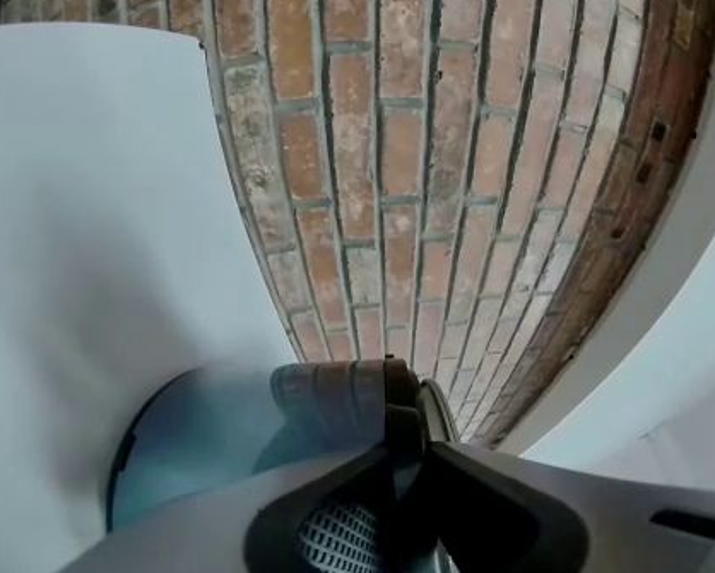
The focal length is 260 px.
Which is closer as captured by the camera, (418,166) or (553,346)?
(418,166)

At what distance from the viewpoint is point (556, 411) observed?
53.0cm

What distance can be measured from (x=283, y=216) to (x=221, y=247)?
93 mm

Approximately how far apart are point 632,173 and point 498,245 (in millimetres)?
261

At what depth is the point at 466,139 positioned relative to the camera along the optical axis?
0.278 meters

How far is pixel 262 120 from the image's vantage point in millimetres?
277

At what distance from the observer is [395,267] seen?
15.54 inches

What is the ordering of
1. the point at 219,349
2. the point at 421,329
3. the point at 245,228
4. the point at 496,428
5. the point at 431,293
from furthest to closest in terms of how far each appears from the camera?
the point at 496,428 > the point at 421,329 > the point at 431,293 > the point at 245,228 > the point at 219,349

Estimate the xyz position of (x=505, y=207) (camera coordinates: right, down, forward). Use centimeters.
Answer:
(20.4, -11.8, 32.5)

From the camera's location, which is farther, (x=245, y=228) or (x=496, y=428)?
(x=496, y=428)

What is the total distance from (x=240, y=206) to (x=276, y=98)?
0.464ft

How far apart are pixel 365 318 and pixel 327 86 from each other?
34.9cm

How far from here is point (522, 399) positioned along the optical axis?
679 millimetres

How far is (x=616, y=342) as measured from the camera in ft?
1.167

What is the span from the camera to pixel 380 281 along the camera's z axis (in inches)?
16.13

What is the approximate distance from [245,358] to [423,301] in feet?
0.946

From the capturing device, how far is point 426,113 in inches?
10.45

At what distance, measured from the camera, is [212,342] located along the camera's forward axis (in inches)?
9.65

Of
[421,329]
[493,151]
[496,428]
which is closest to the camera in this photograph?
[493,151]

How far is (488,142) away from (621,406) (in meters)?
0.826

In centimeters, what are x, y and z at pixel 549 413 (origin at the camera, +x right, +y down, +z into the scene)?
(54.7, 36.2, 56.1)

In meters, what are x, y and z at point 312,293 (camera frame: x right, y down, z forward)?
(-0.074, 0.011, 0.428)

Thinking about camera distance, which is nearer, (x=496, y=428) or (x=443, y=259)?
(x=443, y=259)
